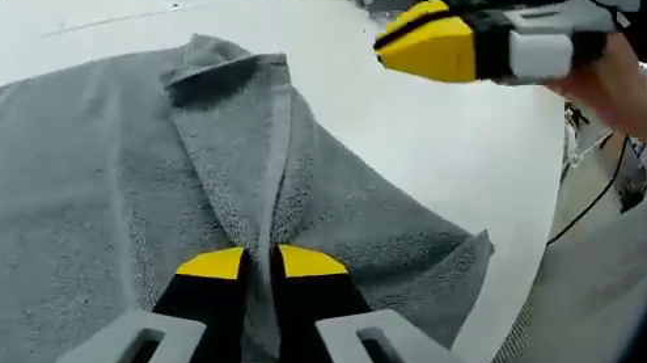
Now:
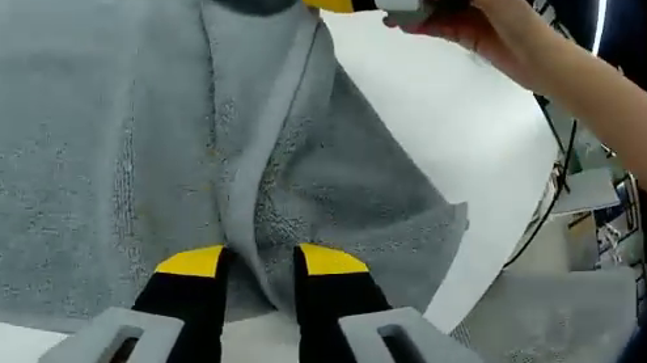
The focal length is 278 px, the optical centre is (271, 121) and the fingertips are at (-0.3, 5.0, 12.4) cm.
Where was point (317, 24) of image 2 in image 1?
[291, 94]
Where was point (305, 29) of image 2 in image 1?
[280, 103]
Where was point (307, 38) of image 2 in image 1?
[284, 114]
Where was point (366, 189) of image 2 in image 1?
[380, 249]
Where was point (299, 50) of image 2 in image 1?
[279, 130]
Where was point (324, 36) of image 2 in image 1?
[299, 104]
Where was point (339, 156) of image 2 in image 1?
[342, 223]
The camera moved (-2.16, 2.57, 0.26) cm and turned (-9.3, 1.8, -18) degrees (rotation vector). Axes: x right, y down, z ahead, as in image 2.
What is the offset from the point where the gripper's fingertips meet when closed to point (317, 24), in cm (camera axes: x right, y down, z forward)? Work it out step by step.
Match in image 1: (291, 94)
Lens distortion: too large to triangulate
Depth ≈ 21.2 cm
Right of the camera ≈ 3.7 cm
Down from the camera ≈ -7.8 cm
Offset = (right, down, depth) - fingertips = (3.7, -7.8, 21.2) - (-0.3, 5.0, 12.4) = (4.0, -12.8, 8.8) cm
Would closing now pinch that exact spot? no
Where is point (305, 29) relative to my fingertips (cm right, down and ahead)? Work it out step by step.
Match in image 1: (280, 103)
Lens distortion: too large to triangulate
Depth ≈ 21.0 cm
Right of the camera ≈ 2.7 cm
Down from the camera ≈ -7.2 cm
Offset = (right, down, depth) - fingertips = (2.7, -7.2, 21.0) - (-0.3, 5.0, 12.4) = (3.0, -12.2, 8.6) cm
Would closing now pinch that exact spot? no
